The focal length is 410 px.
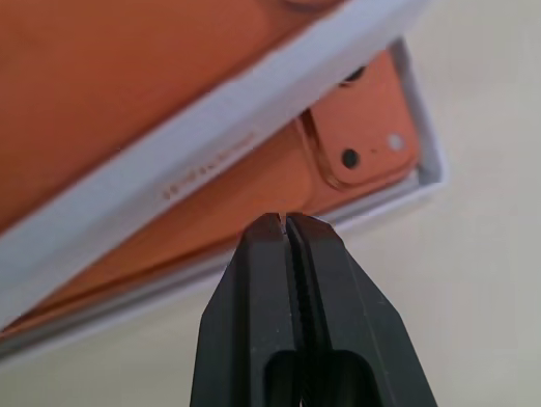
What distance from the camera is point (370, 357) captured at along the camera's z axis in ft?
0.194

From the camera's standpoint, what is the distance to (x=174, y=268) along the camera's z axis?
125mm

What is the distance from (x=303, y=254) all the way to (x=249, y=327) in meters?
0.019

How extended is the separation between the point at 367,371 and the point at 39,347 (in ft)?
0.326

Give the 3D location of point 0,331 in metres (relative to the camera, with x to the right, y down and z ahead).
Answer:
(-0.075, 0.036, 0.109)

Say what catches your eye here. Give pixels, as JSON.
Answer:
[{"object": "orange phone", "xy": [361, 146]}, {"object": "shallow white box", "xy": [428, 172]}]

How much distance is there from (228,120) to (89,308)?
72mm

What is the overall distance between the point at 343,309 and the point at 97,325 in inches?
3.35

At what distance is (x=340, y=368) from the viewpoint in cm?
5.9

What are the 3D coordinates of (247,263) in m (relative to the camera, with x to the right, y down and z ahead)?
(-0.004, 0.010, 0.072)

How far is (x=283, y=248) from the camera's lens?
0.251ft

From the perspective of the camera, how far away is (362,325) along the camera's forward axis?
6.3 cm

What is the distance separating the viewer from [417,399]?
0.056 meters

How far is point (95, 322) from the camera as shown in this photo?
11.9cm

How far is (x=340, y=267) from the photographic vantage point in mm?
71
